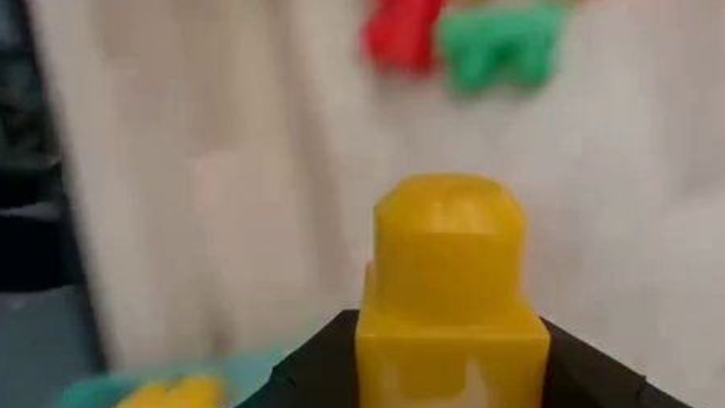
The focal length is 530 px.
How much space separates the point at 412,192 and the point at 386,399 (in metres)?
0.033

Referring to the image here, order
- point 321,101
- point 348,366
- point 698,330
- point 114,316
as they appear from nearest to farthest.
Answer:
1. point 348,366
2. point 698,330
3. point 321,101
4. point 114,316

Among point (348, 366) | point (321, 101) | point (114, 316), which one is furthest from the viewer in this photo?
point (114, 316)

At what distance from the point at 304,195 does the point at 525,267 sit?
0.143 m

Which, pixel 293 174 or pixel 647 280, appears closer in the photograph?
pixel 647 280

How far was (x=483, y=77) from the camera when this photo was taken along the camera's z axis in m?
0.283

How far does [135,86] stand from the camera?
0.374 metres

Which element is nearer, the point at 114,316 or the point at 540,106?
the point at 540,106

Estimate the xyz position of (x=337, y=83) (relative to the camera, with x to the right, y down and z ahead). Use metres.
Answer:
(-0.015, -0.074, 0.333)

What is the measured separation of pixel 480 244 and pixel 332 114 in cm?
26.4

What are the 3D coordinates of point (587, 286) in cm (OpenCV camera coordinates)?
(12.8, 4.7, 28.7)

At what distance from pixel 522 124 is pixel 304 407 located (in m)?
0.266

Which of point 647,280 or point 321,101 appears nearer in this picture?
point 647,280

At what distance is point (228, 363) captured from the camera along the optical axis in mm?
351

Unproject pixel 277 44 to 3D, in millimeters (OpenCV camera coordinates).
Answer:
(-53, -100, 345)

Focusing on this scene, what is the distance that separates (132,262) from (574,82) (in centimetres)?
31.0

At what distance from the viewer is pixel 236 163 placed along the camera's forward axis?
0.352 metres

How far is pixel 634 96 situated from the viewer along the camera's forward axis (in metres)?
0.283

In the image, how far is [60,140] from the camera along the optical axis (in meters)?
0.382

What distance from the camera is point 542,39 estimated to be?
265 mm

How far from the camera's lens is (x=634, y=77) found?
0.928 feet

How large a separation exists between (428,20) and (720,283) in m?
0.214

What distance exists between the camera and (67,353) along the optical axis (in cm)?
135.2
